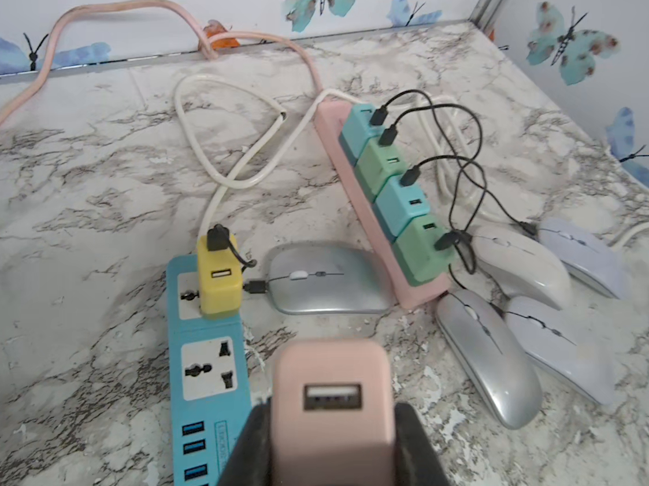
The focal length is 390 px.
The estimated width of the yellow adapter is 0.03 metres.
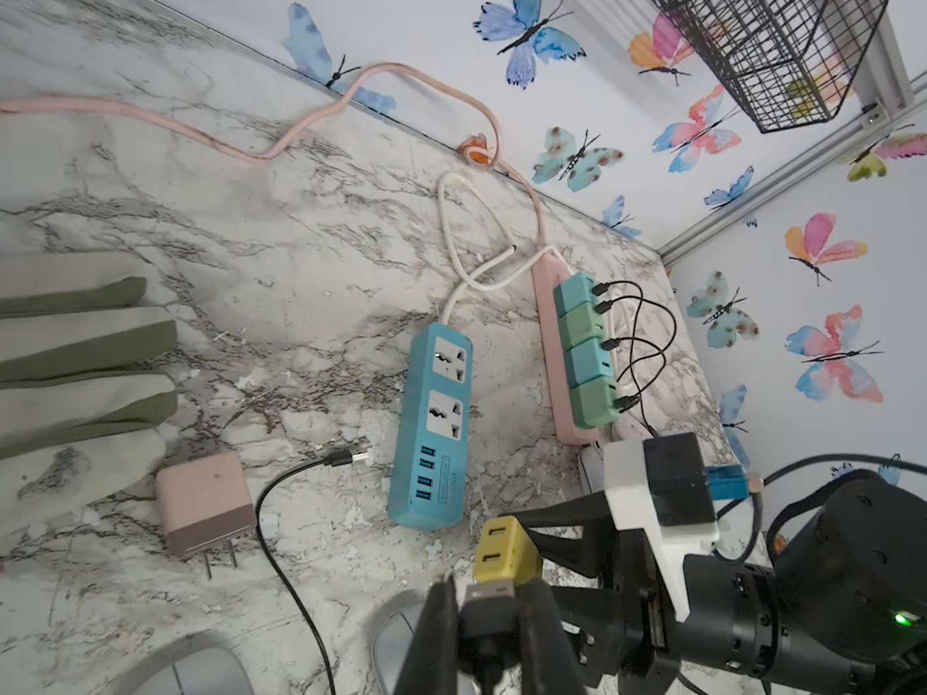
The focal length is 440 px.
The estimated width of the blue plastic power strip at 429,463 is 0.06 metres.
